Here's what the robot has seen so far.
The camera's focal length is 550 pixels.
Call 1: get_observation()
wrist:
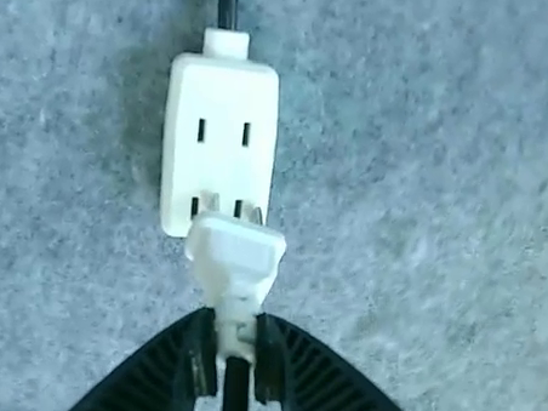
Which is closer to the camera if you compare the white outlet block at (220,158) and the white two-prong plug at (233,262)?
The white two-prong plug, it seems.
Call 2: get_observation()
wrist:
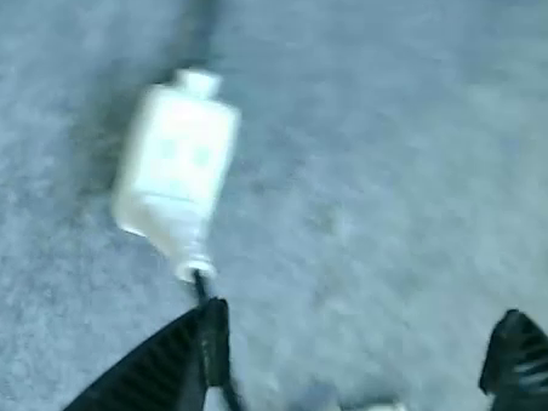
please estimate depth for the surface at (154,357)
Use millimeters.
I'd say 106 mm.
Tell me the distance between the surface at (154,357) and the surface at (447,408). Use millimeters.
About 195 mm.
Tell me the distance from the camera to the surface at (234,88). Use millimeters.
199 mm or so.
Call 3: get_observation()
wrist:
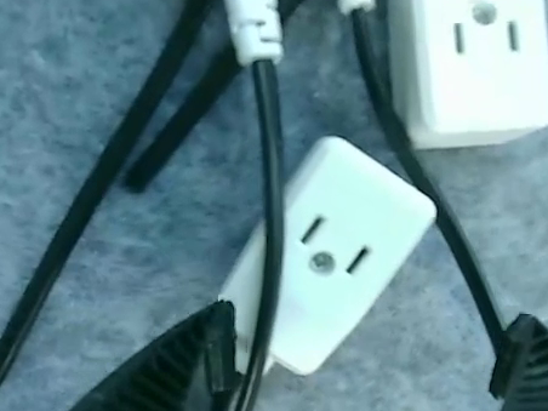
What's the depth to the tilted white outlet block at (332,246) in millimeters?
Roughly 132 mm.
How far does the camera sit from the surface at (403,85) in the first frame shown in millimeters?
Around 192 mm.
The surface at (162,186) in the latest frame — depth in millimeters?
Around 152 mm.
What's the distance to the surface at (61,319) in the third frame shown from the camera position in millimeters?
It's roughly 150 mm from the lens.
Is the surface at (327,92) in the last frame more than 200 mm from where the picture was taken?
nope
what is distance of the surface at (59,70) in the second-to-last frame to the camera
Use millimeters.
The camera is 188 mm from the surface at (59,70) in the second-to-last frame.
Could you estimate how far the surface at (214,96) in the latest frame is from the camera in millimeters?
That's 150 mm.
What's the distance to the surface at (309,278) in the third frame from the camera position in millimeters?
Maybe 132 mm.
